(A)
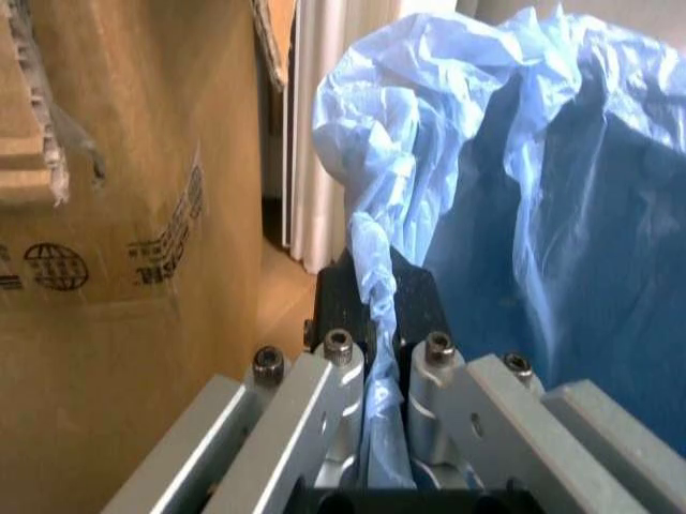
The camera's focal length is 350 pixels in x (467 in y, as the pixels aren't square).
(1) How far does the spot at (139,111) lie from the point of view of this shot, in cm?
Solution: 15.3
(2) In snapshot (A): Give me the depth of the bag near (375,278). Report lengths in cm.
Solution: 10.0
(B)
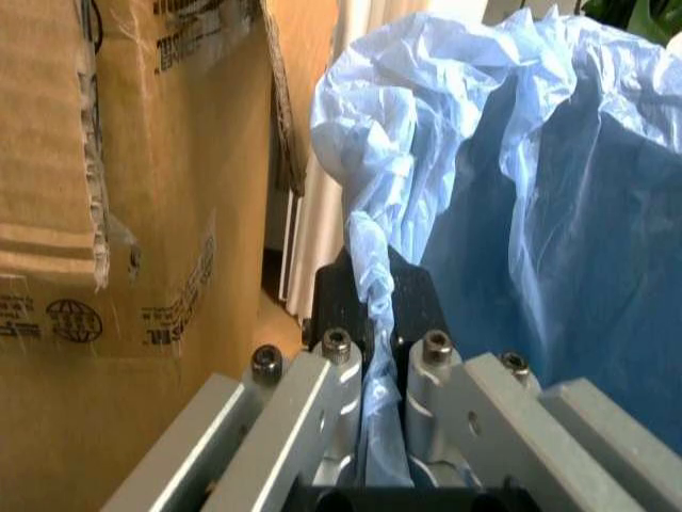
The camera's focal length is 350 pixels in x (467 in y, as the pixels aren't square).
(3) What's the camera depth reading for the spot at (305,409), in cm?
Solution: 7.2
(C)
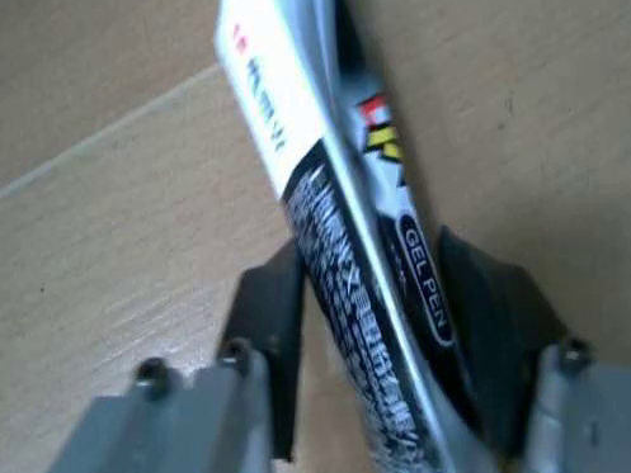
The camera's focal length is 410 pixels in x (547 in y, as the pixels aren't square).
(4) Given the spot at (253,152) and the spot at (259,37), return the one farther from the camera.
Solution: spot at (253,152)
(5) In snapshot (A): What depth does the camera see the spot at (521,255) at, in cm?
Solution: 19.1
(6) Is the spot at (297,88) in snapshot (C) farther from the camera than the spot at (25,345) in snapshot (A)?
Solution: nope
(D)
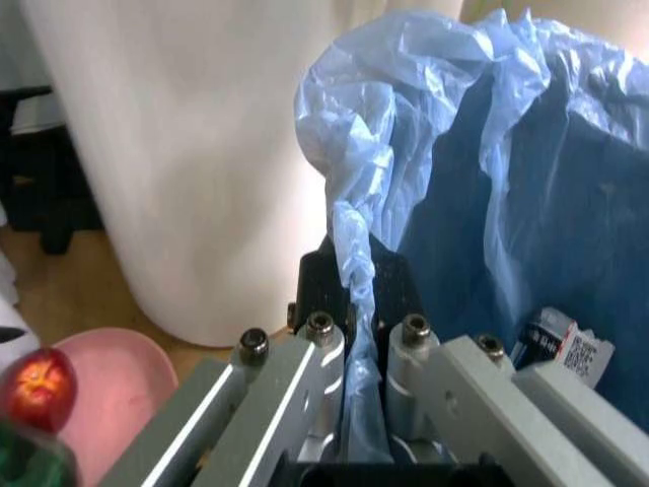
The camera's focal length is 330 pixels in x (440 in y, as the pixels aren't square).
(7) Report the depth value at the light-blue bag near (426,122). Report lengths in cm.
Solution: 12.2
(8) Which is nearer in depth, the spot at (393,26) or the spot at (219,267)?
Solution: spot at (393,26)
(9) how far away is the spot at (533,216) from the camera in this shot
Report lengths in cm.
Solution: 19.6
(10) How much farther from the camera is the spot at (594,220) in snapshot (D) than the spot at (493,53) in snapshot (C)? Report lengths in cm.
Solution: 4.3
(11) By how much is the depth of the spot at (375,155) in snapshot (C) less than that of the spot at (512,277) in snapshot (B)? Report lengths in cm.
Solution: 9.0
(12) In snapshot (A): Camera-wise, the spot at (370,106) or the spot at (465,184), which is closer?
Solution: spot at (370,106)
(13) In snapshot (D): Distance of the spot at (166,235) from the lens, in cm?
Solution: 35.1
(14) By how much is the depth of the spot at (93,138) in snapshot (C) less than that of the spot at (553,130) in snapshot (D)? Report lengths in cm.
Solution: 2.7
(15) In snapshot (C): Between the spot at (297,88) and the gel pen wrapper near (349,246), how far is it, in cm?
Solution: 3.4
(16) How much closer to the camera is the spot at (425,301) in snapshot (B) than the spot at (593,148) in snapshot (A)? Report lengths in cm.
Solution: 5.4
